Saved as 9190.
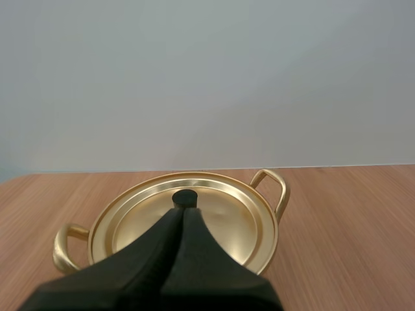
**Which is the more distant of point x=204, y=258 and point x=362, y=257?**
My answer is point x=362, y=257.

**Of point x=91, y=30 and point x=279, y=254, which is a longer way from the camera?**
It would be point x=91, y=30.

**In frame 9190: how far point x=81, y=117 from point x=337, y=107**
That's roughly 0.408 metres.

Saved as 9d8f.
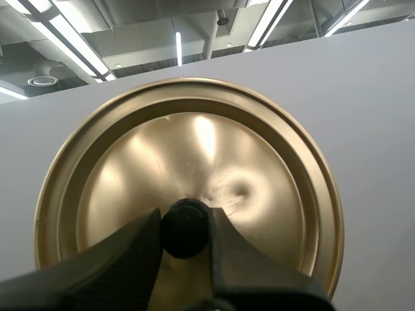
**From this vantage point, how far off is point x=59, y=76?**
About 3.321 metres.

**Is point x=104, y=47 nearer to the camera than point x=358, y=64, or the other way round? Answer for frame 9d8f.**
point x=358, y=64

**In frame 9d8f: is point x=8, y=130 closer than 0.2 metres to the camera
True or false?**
false

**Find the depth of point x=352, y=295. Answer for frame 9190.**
0.239 metres.

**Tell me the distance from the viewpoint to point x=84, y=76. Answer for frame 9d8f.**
3.357 metres, roughly.

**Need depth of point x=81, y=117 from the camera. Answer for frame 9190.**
It's about 0.401 metres away.

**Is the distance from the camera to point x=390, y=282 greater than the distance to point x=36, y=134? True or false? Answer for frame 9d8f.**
true

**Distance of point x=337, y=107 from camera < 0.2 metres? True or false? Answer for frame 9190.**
false

